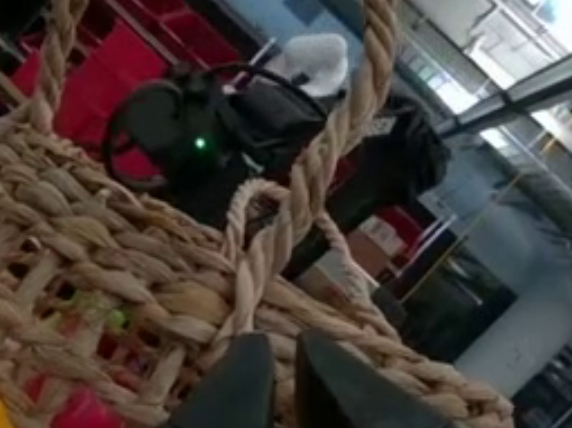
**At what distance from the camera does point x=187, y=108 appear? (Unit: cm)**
I'd estimate 54.1 centimetres.

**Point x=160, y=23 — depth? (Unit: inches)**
The depth is 132.2 inches.

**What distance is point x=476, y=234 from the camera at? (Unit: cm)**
Looks like 424.4 centimetres.

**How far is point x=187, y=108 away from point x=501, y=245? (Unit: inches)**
154.8 inches

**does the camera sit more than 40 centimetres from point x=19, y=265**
Nope

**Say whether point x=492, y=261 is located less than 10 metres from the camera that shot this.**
Yep

